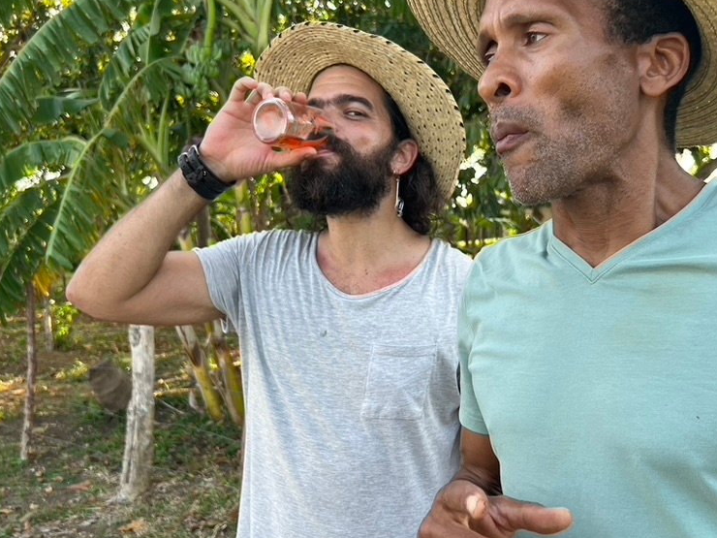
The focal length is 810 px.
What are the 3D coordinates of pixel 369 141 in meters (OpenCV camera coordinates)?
(0.03, -0.37, 2.34)

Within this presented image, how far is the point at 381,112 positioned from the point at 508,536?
1.56m

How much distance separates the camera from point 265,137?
2.13 meters

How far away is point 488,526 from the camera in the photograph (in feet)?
3.56

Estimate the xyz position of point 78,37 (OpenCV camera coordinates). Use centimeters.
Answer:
(-173, -144, 513)

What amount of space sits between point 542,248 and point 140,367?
4.97 meters

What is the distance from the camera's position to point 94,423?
8005 mm

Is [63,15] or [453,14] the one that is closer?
[453,14]

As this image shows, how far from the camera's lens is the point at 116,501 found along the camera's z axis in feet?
19.5

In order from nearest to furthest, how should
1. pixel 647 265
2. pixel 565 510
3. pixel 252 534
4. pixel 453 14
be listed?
1. pixel 565 510
2. pixel 647 265
3. pixel 453 14
4. pixel 252 534

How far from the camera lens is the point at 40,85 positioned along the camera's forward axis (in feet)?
16.5

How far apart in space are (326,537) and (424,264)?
75 cm

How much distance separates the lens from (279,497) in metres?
2.03

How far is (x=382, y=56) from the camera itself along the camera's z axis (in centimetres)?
235

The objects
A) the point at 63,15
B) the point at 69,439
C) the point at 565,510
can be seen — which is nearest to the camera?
the point at 565,510

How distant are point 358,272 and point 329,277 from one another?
0.08 metres

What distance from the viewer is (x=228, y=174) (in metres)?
2.14

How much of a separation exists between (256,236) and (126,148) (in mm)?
3172

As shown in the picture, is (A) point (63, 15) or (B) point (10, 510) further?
(B) point (10, 510)

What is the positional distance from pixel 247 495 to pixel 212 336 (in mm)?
4567

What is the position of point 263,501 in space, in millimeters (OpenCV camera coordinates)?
(-245, 599, 2082)

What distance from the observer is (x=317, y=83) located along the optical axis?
2.46m

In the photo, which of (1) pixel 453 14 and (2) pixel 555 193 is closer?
(2) pixel 555 193
